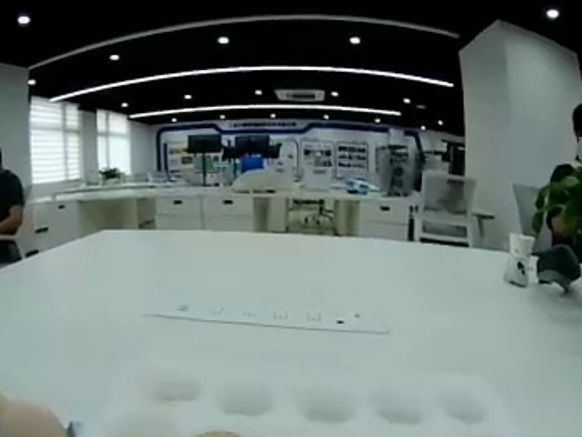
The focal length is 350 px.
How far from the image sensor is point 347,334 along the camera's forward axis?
38.6 centimetres

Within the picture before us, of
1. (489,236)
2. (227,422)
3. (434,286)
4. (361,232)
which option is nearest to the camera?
(227,422)

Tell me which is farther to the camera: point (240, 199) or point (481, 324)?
point (240, 199)

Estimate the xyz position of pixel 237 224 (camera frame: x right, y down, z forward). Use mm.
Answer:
(-404, 44, 2665)

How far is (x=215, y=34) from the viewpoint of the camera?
4.156 m

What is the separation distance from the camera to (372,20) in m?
3.496

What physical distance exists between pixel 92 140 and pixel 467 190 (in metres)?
5.746

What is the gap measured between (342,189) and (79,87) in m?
4.580

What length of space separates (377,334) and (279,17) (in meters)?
4.060

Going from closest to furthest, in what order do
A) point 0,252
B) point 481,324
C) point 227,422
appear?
1. point 227,422
2. point 481,324
3. point 0,252

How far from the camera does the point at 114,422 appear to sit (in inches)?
6.40

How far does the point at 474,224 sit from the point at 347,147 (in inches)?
136.66

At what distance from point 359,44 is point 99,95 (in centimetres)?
433.9

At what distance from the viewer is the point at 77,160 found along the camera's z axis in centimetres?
540.5

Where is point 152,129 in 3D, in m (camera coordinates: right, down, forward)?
(-2.407, -1.698, 5.915)

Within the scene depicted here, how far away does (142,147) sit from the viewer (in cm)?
592.4

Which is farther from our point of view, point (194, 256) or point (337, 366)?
point (194, 256)

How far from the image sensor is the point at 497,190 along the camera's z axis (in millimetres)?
3037

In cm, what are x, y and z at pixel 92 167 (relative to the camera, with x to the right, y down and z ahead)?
(-337.7, -101.7, 542.7)

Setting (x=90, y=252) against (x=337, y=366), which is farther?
(x=90, y=252)

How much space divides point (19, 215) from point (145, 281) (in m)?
1.737

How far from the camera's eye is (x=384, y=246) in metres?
0.909

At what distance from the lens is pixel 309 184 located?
339.7cm
